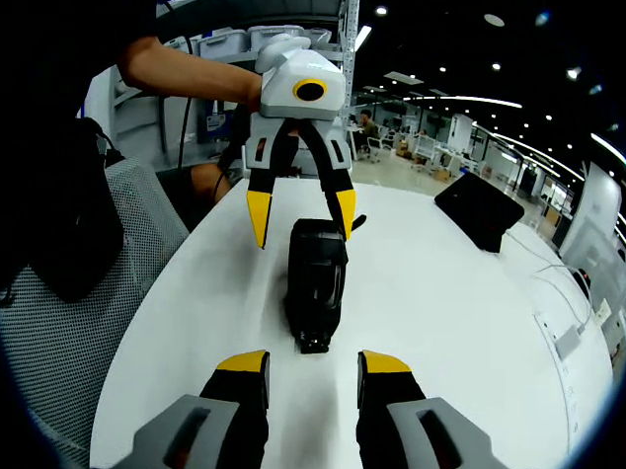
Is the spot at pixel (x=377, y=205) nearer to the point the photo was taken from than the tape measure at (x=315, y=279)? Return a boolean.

false

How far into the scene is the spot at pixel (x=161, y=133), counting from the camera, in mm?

1467 mm

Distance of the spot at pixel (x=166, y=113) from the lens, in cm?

145.5 cm

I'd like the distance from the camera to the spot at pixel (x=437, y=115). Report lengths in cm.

414.0 cm

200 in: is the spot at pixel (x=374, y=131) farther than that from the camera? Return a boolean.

false

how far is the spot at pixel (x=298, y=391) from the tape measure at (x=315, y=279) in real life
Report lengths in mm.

91 mm

